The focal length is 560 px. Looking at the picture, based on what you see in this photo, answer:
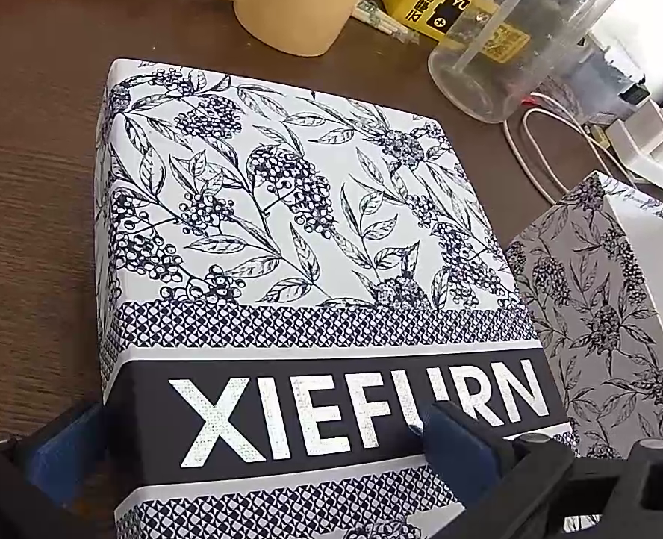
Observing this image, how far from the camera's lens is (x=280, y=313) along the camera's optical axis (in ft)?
0.49

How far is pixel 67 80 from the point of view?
0.29 metres

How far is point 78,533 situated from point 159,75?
0.15m

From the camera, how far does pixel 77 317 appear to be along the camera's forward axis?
230 mm

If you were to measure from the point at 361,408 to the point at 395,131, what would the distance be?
0.397ft

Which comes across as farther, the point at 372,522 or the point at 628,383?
the point at 628,383

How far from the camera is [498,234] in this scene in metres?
0.42

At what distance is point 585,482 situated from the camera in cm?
8.6

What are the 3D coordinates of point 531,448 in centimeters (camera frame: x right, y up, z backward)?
(4.0, -3.4, -10.1)

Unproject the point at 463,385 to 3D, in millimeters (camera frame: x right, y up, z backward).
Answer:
(41, -35, -166)

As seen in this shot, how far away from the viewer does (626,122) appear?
0.66m

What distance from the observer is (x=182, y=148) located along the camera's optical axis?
0.16m

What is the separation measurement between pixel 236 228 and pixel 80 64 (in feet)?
0.75

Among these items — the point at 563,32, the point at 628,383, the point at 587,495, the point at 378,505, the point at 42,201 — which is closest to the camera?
the point at 587,495

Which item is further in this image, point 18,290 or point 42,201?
point 42,201

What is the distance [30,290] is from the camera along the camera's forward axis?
0.734 ft

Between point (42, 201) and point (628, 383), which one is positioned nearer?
point (42, 201)

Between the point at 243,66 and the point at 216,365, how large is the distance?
302mm

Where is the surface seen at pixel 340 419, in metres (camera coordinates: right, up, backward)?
(0.003, -0.038, -0.140)

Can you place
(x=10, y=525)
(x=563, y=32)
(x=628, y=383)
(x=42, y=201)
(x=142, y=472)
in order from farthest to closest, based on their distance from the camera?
(x=563, y=32)
(x=628, y=383)
(x=42, y=201)
(x=142, y=472)
(x=10, y=525)

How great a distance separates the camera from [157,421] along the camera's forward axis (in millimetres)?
117

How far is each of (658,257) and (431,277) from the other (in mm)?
355

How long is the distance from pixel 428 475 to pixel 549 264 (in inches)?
10.54
